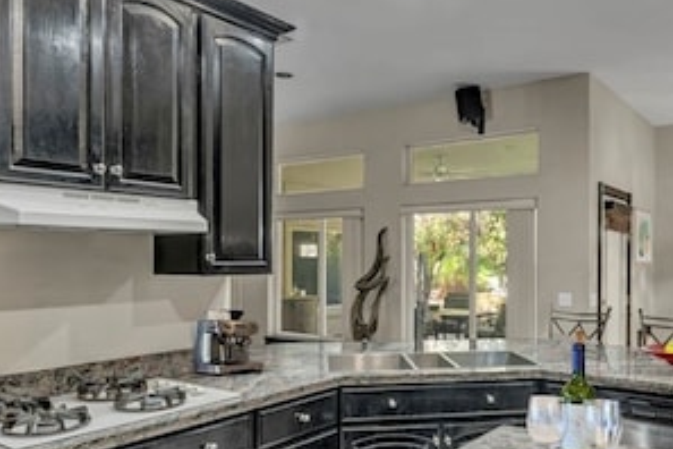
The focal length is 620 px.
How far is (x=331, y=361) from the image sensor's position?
3.18 m

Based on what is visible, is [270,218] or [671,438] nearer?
[671,438]

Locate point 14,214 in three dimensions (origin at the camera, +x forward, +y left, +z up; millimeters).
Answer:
(2047, 939, 21)

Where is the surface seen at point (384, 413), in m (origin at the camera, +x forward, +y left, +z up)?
(2.77, -0.23, -0.86)

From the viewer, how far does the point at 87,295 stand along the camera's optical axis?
2.68m

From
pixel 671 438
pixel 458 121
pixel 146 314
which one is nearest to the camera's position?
pixel 671 438

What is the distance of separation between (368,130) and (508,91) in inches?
62.9

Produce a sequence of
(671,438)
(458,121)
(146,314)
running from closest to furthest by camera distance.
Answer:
(671,438)
(146,314)
(458,121)

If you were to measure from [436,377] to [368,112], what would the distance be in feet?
13.7

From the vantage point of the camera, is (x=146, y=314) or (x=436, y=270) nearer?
(x=146, y=314)

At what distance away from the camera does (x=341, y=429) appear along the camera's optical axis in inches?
107

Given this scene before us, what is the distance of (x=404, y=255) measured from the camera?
6160 millimetres

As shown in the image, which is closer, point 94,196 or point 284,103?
point 94,196

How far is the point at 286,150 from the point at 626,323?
13.7ft

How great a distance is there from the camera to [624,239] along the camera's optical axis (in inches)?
226

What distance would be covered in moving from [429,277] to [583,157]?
1928 millimetres

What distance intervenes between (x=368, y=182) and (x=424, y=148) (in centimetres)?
72

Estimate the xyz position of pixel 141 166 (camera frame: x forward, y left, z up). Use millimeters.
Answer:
(2521, 710, 210)

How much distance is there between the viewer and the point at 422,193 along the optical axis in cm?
604

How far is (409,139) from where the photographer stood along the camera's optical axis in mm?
6195

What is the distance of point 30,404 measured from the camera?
215 centimetres

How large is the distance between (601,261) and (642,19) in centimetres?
207

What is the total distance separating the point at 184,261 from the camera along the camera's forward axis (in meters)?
2.79
